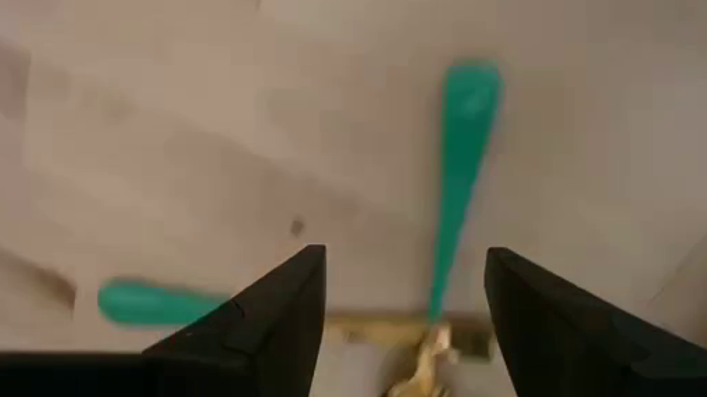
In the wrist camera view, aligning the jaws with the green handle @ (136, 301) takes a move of 113 millimeters to the left and 63 millimeters down.
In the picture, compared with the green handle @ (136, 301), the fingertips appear higher.
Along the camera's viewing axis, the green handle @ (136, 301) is 199 millimeters out.
